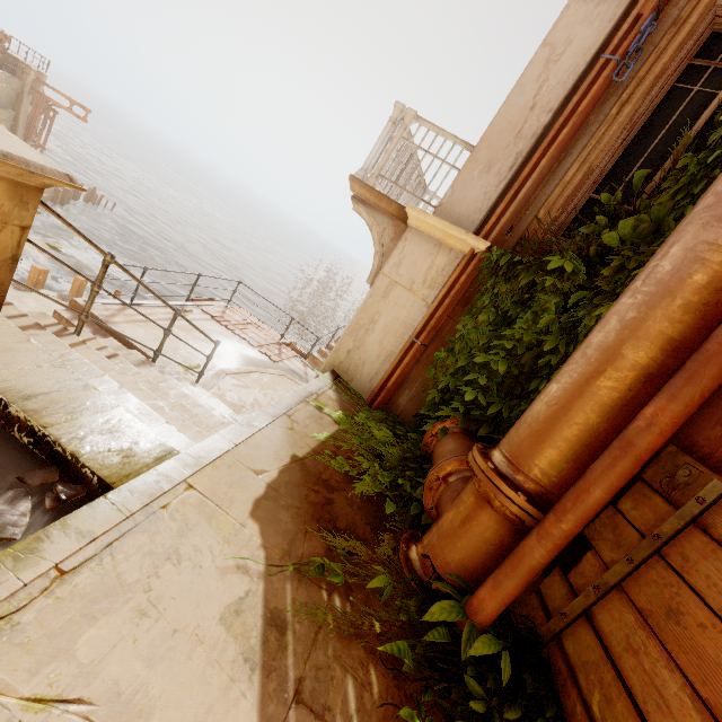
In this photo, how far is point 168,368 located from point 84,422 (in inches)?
148

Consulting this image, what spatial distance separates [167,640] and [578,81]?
604 cm

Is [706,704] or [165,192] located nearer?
[706,704]

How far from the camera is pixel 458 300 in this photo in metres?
4.50

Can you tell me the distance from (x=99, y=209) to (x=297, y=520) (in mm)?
49698

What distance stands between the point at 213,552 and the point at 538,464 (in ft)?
6.02

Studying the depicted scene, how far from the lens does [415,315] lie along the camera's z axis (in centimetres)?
468

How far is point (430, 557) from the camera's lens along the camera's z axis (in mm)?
2438

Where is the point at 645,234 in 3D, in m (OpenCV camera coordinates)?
(2.44, -1.09, 3.09)

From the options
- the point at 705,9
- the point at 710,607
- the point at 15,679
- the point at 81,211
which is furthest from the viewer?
the point at 81,211

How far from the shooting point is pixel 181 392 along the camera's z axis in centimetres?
441

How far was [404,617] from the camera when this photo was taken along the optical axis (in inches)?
81.3

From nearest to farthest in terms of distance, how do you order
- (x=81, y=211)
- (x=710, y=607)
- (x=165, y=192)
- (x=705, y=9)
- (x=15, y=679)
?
1. (x=15, y=679)
2. (x=710, y=607)
3. (x=705, y=9)
4. (x=81, y=211)
5. (x=165, y=192)

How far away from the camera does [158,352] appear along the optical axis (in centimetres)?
528

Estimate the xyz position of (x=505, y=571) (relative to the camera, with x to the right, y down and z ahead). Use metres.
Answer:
(0.81, 1.17, 2.01)

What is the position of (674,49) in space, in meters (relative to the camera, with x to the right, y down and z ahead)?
(3.32, -3.31, 3.83)

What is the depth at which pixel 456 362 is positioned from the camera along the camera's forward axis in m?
4.22

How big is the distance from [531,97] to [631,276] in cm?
275

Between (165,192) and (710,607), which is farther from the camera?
(165,192)

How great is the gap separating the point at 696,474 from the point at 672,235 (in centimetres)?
135

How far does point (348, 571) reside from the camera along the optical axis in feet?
7.03

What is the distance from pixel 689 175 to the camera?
3.03 m

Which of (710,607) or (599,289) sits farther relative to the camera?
(599,289)
